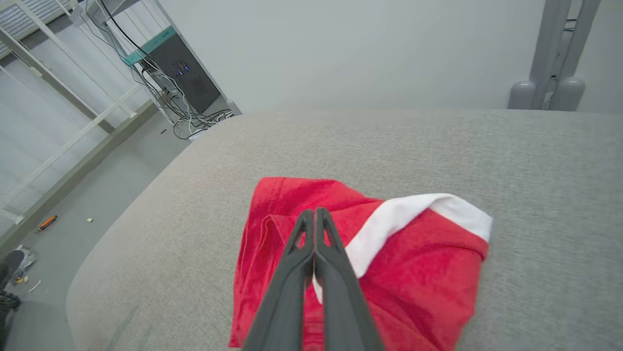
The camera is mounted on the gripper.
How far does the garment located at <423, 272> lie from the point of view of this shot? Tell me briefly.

Around 14.3 centimeters.

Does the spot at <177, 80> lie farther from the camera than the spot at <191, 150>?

Yes.

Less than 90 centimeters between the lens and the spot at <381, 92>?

Yes.

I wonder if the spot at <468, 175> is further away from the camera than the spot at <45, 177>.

No.

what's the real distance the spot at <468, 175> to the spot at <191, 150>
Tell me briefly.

About 52.8 centimeters apart.

